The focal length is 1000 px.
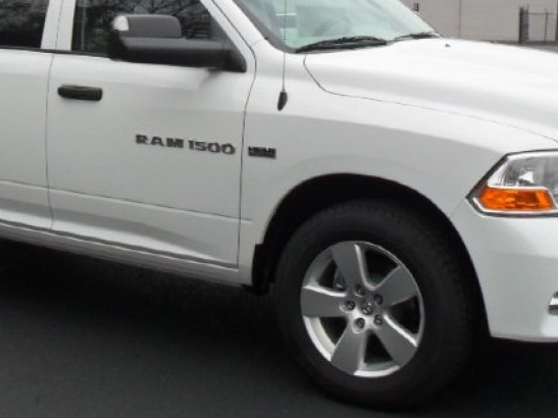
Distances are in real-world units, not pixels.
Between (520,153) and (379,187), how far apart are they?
632mm

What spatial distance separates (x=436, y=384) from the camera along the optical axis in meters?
3.97

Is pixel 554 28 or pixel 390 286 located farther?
pixel 554 28

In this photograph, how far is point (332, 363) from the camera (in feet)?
13.7

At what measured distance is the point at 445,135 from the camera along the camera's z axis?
3.78 m

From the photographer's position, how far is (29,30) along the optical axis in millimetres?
5059

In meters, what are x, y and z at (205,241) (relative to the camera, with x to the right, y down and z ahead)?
(-0.33, 0.14, 4.45)

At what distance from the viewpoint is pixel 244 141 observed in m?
4.24

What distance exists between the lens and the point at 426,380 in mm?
3968

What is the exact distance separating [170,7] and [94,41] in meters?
0.46

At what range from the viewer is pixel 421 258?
152 inches

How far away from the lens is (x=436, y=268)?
385 centimetres

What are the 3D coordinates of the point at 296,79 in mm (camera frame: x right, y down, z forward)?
(73, -547, 4175)

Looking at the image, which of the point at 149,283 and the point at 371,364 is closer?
the point at 371,364

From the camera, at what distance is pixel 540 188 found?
3687mm

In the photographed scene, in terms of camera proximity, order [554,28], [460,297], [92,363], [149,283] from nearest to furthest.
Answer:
[460,297] → [92,363] → [149,283] → [554,28]

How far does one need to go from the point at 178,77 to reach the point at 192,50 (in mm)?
238

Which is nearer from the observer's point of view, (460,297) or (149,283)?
(460,297)

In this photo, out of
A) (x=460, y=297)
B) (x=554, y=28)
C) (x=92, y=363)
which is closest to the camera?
(x=460, y=297)

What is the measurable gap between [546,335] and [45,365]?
2.27m

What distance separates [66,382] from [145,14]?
168cm

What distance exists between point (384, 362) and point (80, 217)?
1660mm

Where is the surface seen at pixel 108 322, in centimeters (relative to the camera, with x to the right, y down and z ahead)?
(-91, 61, 530)
